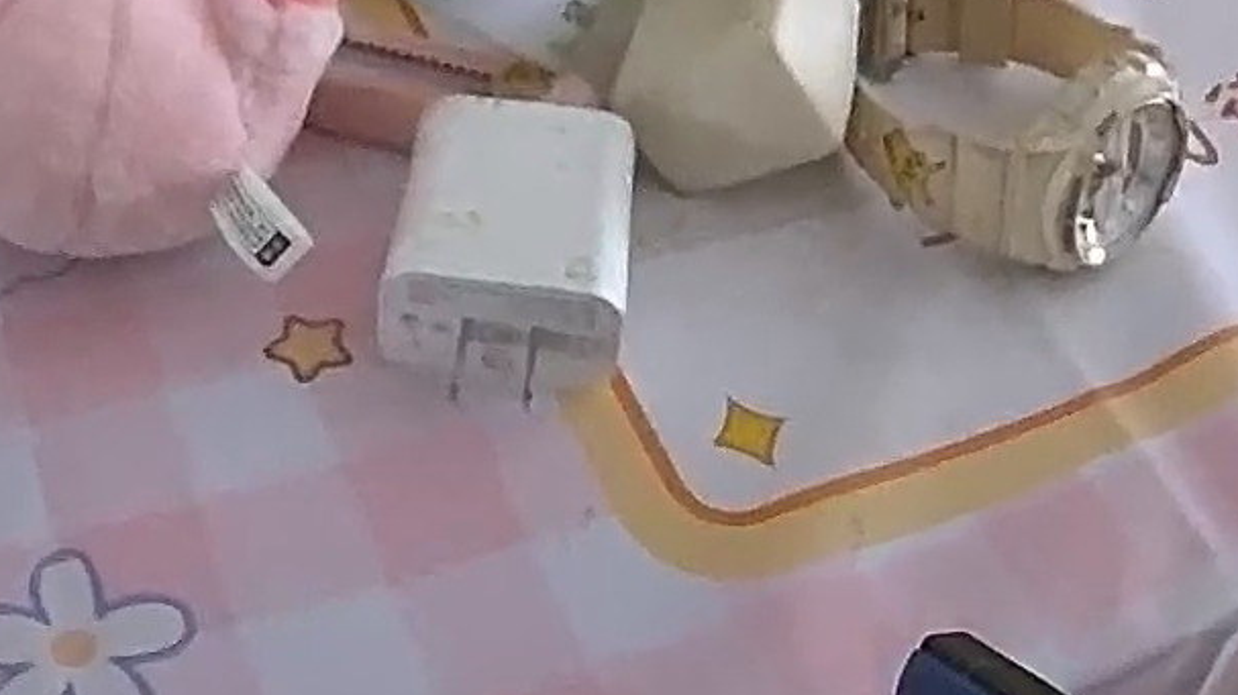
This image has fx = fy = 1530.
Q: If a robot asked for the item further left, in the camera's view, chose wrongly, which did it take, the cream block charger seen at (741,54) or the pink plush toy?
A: the cream block charger
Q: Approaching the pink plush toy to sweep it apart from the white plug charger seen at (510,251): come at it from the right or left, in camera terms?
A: right
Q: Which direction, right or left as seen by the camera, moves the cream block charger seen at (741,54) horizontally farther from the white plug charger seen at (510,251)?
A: right
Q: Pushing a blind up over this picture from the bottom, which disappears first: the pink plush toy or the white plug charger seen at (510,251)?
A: the white plug charger
